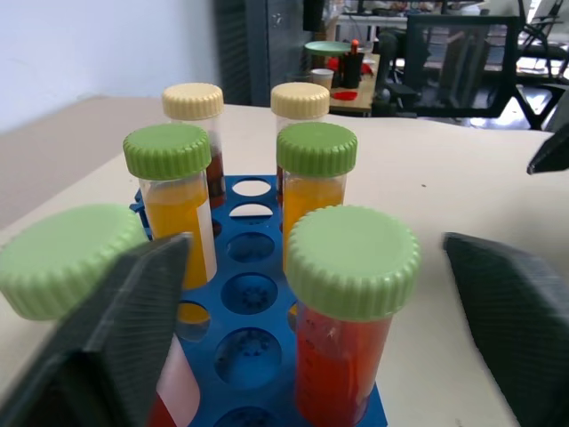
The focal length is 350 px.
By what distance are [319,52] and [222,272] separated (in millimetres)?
1200

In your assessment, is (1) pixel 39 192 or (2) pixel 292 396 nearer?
(2) pixel 292 396

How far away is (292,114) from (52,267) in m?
0.151

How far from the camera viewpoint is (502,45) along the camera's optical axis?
1005mm

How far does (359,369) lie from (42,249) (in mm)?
91

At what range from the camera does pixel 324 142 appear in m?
0.149

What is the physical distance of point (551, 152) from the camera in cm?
18.8

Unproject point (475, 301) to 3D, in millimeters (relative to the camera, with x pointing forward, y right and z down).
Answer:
(82, 45, 21)

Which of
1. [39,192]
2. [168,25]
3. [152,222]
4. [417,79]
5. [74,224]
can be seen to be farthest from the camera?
[417,79]

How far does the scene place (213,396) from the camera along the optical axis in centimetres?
12.8

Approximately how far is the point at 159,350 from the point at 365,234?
5.7 cm

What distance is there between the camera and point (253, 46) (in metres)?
0.905

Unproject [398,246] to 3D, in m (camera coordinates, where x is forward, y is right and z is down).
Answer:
(0.090, 0.029, 0.008)

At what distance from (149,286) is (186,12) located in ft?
3.188

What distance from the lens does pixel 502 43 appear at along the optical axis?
1.002m

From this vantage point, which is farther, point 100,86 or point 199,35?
point 199,35

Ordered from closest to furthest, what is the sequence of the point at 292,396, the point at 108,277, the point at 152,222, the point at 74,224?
the point at 108,277, the point at 74,224, the point at 292,396, the point at 152,222

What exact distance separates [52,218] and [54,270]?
2.4 cm

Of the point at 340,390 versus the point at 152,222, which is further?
the point at 152,222

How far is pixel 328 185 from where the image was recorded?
15.5 centimetres

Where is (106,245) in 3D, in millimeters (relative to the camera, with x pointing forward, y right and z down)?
(88, -45, 8)

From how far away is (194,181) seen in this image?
15.2 centimetres

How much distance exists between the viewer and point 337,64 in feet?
4.100
